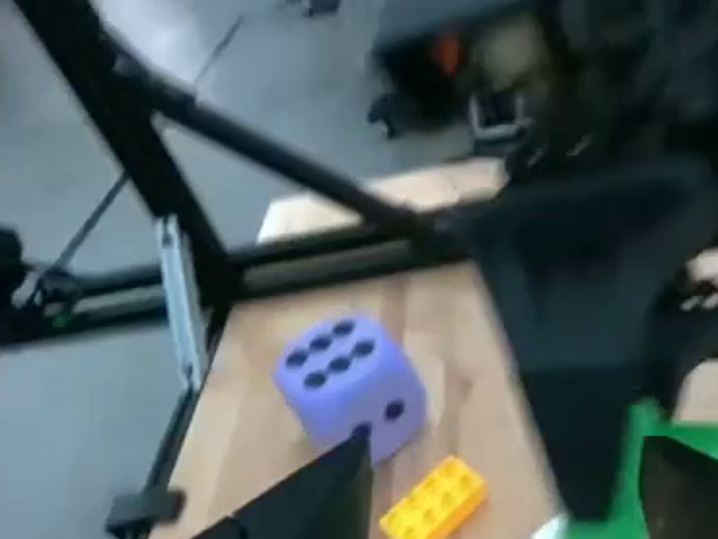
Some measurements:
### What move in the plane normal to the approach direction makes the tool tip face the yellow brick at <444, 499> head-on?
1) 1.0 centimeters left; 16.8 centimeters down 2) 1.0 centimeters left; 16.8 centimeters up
1)

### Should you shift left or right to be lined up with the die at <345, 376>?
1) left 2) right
1)

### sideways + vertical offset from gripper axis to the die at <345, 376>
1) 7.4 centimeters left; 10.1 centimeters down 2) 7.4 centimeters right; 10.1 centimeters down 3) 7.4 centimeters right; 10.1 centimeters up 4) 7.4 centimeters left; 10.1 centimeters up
1)

